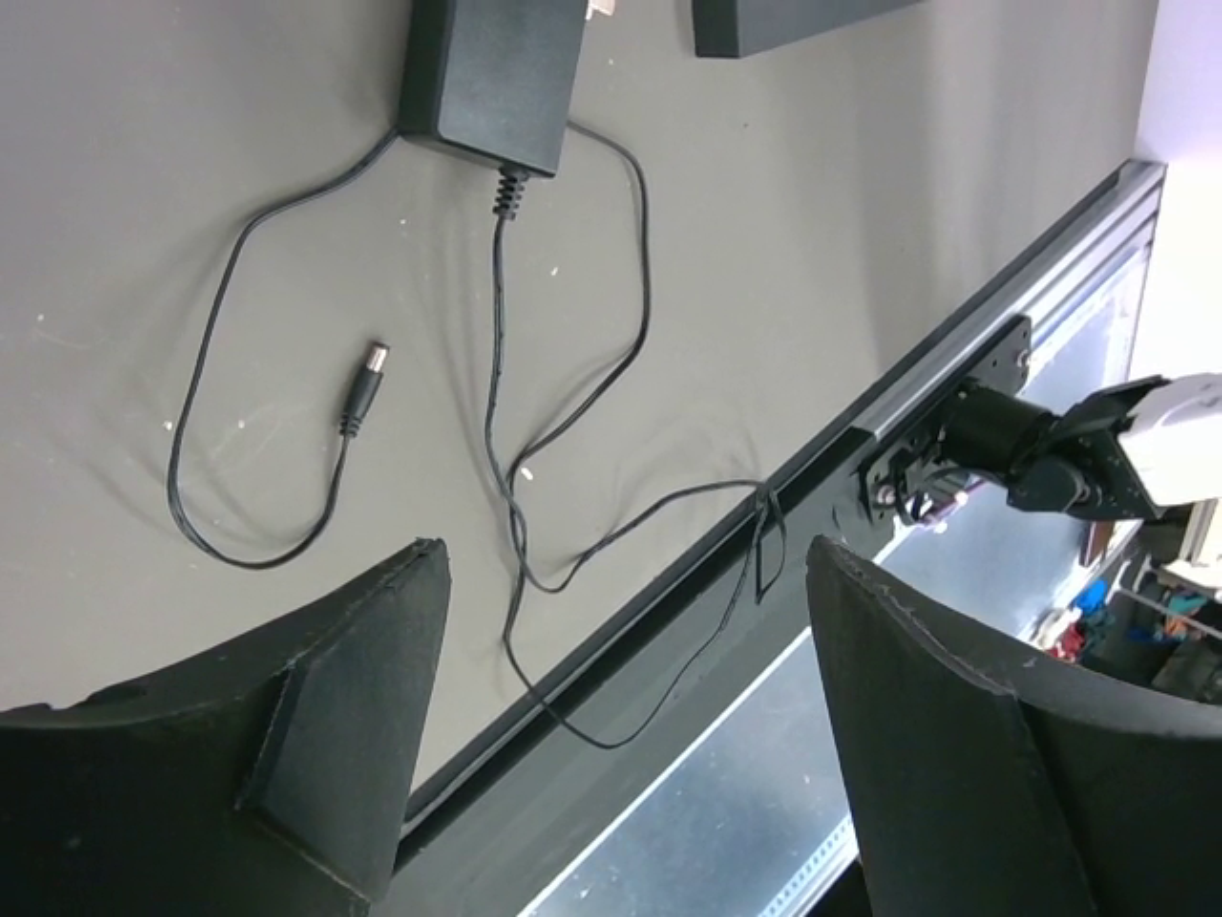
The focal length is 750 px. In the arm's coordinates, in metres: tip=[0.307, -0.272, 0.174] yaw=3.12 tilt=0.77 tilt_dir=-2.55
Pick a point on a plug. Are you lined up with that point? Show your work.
Plug: pixel (359, 392)
Going straight down, the gripper lands at: (349, 357)
Gap right in the picture ≈ 0.000 m
Gap up in the picture ≈ -0.012 m
Picture right, in the arm's axes = (cos(yaw), sin(yaw)) = (cos(3.12), sin(3.12)) = (-1.000, 0.022)
Picture up, in the arm's axes = (-sin(yaw), cos(yaw)) = (-0.022, -1.000)
Move = gap right × picture right + gap up × picture up = 0.000 × (-1.000, 0.022) + (-0.012) × (-0.022, -1.000) = (0.000, 0.012) m
Goal = tip + move = (0.307, -0.272) + (0.000, 0.012) = (0.307, -0.260) m
Distance to move = √(0.000² + 0.012²) = 0.012 m
Lined up (within 0.02 m)? 0.012 < 0.02, so yes
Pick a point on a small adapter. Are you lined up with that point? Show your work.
Small adapter: pixel (487, 79)
Going straight down, the gripper lands at: (349, 357)
Gap right in the picture ≈ 0.043 m
Gap up in the picture ≈ 0.087 m
Picture right, in the arm's axes = (cos(yaw), sin(yaw)) = (cos(3.12), sin(3.12)) = (-1.000, 0.022)
Picture up, in the arm's axes = (-sin(yaw), cos(yaw)) = (-0.022, -1.000)
Move = gap right × picture right + gap up × picture up = 0.043 × (-1.000, 0.022) + 0.087 × (-0.022, -1.000) = (-0.045, -0.086) m
Goal = tip + move = (0.307, -0.272) + (-0.045, -0.086) = (0.262, -0.358) m
Distance to move = √((-0.045)² + (-0.086)²) = 0.097 m
Lined up (within 0.02 m)? 0.097 ≥ 0.02, so no
